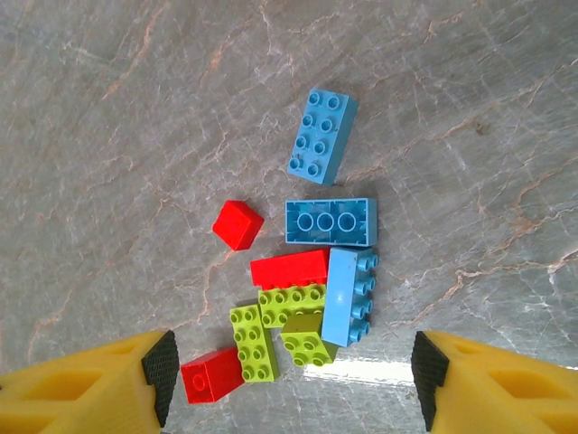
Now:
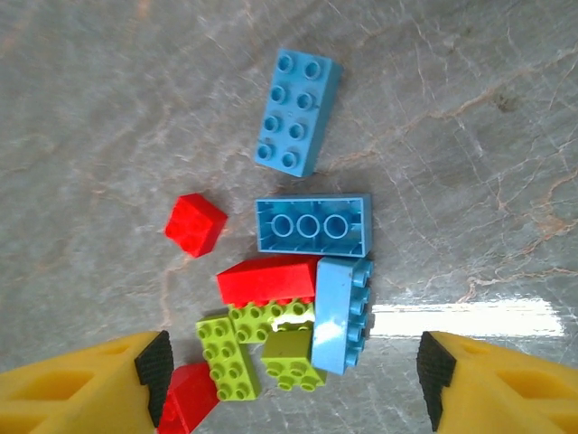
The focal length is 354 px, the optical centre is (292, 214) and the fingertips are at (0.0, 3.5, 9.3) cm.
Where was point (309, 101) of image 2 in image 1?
[330, 126]
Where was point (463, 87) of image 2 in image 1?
[449, 116]
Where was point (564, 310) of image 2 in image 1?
[536, 299]
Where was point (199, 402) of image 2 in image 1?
[225, 379]
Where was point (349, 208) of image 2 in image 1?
[357, 207]
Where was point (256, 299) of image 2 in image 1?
[280, 283]
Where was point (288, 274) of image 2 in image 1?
[306, 259]
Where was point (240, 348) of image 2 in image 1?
[264, 332]
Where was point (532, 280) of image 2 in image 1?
[509, 272]
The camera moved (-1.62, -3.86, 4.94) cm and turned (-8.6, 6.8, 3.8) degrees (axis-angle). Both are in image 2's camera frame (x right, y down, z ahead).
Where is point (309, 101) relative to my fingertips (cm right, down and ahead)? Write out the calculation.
In image 1: (330, 126)
Lens distortion: small
With the camera's turn undone = (330, 126) rotated by (8.6, -6.8, -3.8) degrees = (281, 66)
Shift in y = 66 - 101 = -35 px
Pixels from centre = 66 - 214 = -148 px
Depth = (focal length * move down - pixels from centre * move ahead) / shift = (354 * (-3.86) - (-148) * 4.94) / (-35) = (-1366.44 - (-731.12)) / (-35) = -635.32 / (-35) = 18.2 cm
Right of the camera = (x - centre x) * depth / focal length = (309 - 292) * 18.2 / 354 = 0.9 cm
Down from the camera = (y - centre y) * depth / focal length = (101 - 214) * 18.2 / 354 = -5.8 cm
Offset = (right, down, depth) - fingertips = (0.9, -5.8, 18.2) - (0.0, 3.5, 9.3) = (0.9, -9.3, 8.9) cm
Between the fingers? no
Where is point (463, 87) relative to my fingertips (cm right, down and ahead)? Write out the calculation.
In image 1: (449, 116)
Lens distortion: small
With the camera's turn undone = (449, 116) rotated by (8.6, -6.8, -3.8) degrees = (400, 52)
Shift in x = 400 - 463 = -63 px
Pixels from centre = 400 - 292 = 108 px
Depth = (focal length * move right - pixels from centre * move ahead) / shift = (354 * (-1.62) - 108 * 4.94) / (-63) = (-573.48 - 533.52) / (-63) = -1107 / (-63) = 17.6 cm
Right of the camera = (x - centre x) * depth / focal length = (463 - 292) * 17.6 / 354 = 8.5 cm
Down from the camera = (y - centre y) * depth / focal length = (87 - 214) * 17.6 / 354 = -6.3 cm
Offset = (right, down, depth) - fingertips = (8.5, -6.3, 17.6) - (0.0, 3.5, 9.3) = (8.5, -9.8, 8.3) cm
Between the fingers? no
